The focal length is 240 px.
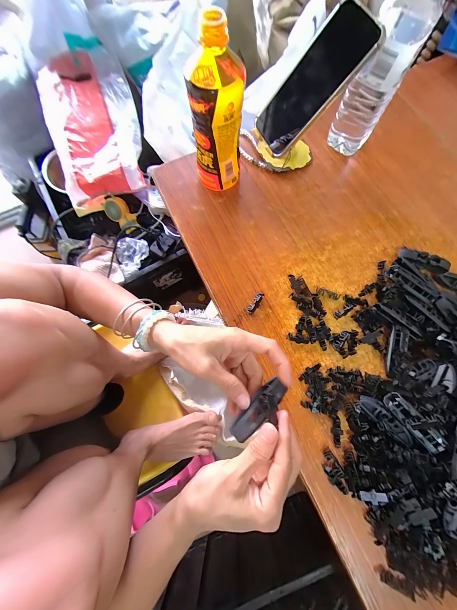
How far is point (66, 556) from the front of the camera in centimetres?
15.8

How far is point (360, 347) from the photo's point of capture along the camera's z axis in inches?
12.90

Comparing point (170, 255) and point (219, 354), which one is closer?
point (219, 354)

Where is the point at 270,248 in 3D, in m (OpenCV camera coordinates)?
(0.067, -0.088, 0.370)

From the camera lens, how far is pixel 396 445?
0.282 meters

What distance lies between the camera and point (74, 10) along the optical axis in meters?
0.658

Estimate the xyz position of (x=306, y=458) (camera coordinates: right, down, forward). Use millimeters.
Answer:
(96, 190, 291)

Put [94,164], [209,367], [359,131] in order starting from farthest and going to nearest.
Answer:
[94,164], [359,131], [209,367]

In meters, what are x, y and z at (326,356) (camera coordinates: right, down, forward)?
(0.136, 0.071, 0.327)

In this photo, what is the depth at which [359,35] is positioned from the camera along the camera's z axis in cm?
28.3

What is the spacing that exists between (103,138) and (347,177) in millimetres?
686

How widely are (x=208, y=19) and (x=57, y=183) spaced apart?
2.505 feet

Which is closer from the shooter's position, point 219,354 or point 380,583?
point 219,354

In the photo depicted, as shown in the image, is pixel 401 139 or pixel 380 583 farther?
pixel 401 139

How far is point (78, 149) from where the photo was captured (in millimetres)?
664

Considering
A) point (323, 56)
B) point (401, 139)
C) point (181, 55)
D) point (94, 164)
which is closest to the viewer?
point (323, 56)

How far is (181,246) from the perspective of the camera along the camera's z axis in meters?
0.697

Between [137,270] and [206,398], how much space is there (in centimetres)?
40.5

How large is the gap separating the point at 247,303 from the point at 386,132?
16.69 inches

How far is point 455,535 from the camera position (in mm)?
251

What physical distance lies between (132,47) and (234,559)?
1.557 metres

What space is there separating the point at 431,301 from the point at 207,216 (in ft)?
1.164

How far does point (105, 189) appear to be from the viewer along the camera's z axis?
69.2 centimetres
